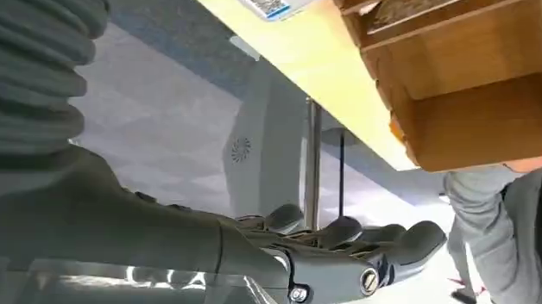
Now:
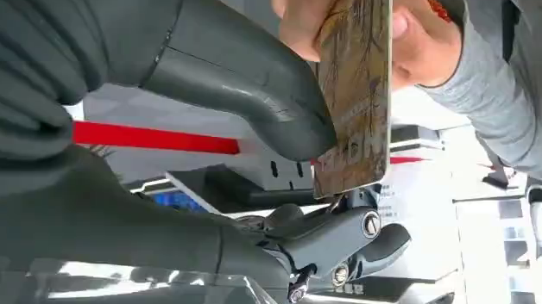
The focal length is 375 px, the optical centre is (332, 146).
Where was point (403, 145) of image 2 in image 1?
hidden
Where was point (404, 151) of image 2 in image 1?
hidden
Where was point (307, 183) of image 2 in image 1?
hidden
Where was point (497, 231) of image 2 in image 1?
out of view
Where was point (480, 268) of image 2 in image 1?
out of view
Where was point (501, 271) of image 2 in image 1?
out of view
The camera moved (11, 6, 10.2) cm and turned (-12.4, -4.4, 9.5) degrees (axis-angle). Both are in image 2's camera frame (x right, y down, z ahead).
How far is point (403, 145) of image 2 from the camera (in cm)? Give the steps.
Match in image 1: hidden, so can't triangulate
Estimated depth ≈ 499.2 cm
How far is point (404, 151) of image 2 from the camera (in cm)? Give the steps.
Match in image 1: hidden, so can't triangulate
Estimated depth ≈ 499.5 cm
